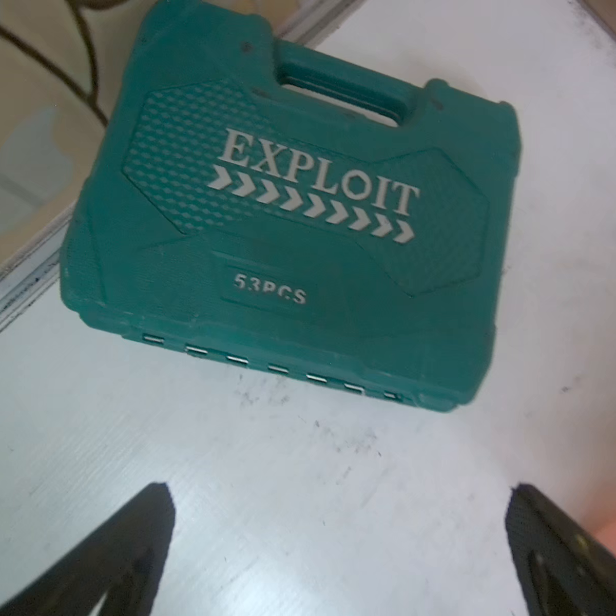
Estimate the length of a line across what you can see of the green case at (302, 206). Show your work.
Physical size ≈ 23.4 cm
Endpoints: (99, 152), (502, 260)
Size in the image = sqrt((502 - 99)^2 + (260 - 152)^2) = 417 px
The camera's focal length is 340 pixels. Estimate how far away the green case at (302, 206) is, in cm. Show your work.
Distance from the camera = focal length * physical size / size in the image = 340 * 23.4 / 417 = 19.1 cm
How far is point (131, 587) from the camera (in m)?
0.076
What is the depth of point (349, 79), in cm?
22.7
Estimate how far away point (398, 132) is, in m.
0.209
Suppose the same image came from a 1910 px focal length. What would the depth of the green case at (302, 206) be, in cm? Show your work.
Distance from the camera = focal length * physical size / size in the image = 1910 * 23.4 / 417 = 107.2 cm
